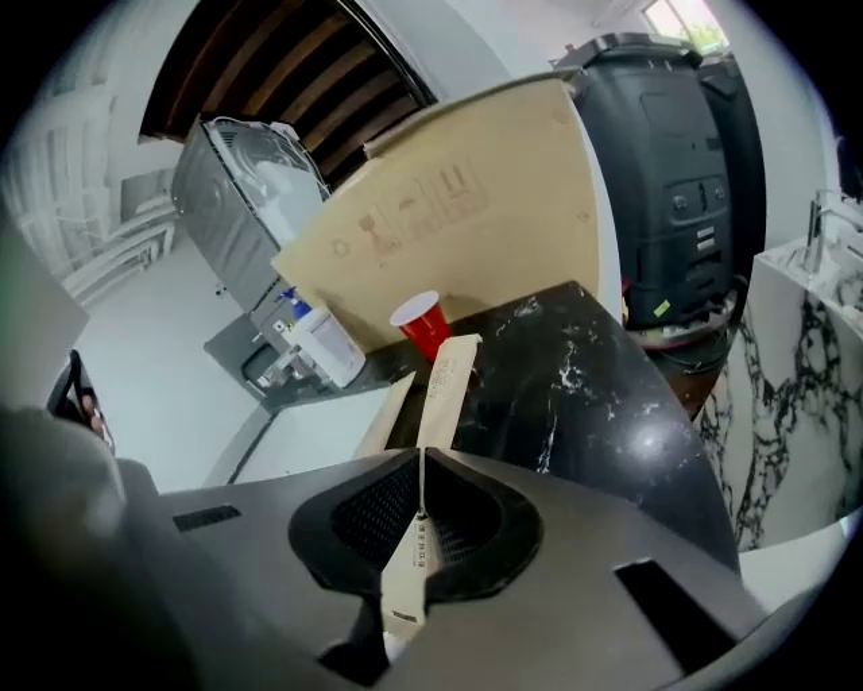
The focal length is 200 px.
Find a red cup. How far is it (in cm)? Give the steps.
Pixel: (421, 325)
Edges: (410, 341), (441, 309)
Size in pixels = √((441 - 410)² + (341 - 309)²) = 45 px
Actual size ≈ 5.7 cm
Distance = focal length · actual size / size in pixels = 200 · 5.7 / 45 = 25.3 cm
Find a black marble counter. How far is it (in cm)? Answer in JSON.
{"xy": [593, 393], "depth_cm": 13.6}
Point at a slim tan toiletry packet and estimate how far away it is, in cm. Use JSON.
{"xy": [444, 385], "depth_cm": 13.4}
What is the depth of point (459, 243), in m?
0.250
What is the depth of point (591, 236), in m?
0.213
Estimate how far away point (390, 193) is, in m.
0.212
